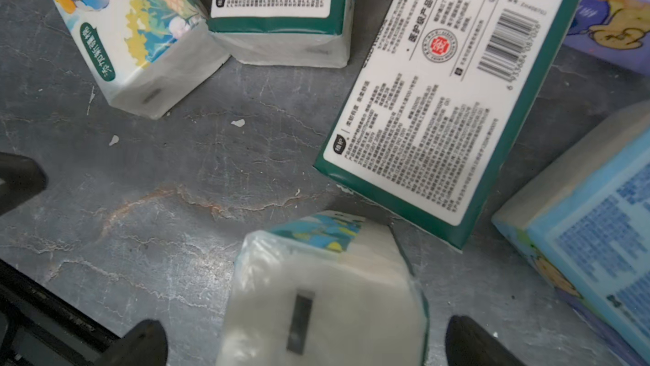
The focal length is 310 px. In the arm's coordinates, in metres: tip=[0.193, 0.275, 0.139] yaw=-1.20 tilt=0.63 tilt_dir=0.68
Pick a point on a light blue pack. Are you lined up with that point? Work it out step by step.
Light blue pack: pixel (630, 223)
Going straight down, the gripper lands at: (346, 260)
Gap right in the picture: about 0.133 m
Gap up in the picture: about 0.031 m
Picture right, in the arm's axes = (cos(yaw), sin(yaw)) = (cos(-1.20), sin(-1.20)) = (0.362, -0.932)
Picture up, in the arm's axes = (-sin(yaw), cos(yaw)) = (0.932, 0.362)
Move = gap right * picture right + gap up * picture up = 0.133 * (0.362, -0.932) + 0.031 * (0.932, 0.362) = (0.077, -0.113) m
New position = tip + move = (0.193, 0.275) + (0.077, -0.113) = (0.270, 0.162) m
Distance to move = sqrt(0.077^2 + (-0.113)^2) = 0.137 m
Lined up (within 0.02 m)? 0.137 >= 0.02, so no
